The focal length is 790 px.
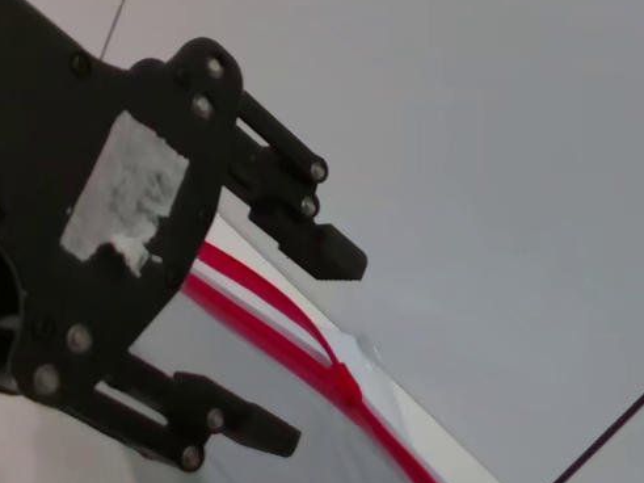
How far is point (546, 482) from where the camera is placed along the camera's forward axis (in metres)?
0.438

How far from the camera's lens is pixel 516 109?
414 mm

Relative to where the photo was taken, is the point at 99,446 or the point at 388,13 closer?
the point at 99,446

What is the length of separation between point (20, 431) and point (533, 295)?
0.259 m

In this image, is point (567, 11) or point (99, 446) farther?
point (567, 11)

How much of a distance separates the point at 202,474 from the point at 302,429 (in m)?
0.067

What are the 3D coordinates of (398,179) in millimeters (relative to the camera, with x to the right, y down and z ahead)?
(44, -36, 459)

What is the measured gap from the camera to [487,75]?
0.420m

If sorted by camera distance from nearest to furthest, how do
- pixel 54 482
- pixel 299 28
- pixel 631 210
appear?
1. pixel 54 482
2. pixel 631 210
3. pixel 299 28

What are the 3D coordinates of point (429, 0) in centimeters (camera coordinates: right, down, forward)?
(5.8, -13.0, 43.3)

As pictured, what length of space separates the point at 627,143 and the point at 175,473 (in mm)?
258

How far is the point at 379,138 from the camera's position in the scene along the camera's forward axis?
0.462 meters

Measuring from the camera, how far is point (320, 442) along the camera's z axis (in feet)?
1.306

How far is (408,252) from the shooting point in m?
0.462

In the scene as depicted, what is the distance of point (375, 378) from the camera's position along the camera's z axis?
0.472m

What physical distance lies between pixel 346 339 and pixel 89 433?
194 millimetres

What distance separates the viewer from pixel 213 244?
0.497m

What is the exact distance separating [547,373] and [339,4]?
0.238 m

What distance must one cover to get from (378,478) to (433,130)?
188 mm

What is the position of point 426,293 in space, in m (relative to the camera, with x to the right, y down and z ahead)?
(0.060, 0.030, 0.459)

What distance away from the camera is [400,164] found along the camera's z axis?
1.498ft

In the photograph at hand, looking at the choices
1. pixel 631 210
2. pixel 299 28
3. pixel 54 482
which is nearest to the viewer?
pixel 54 482
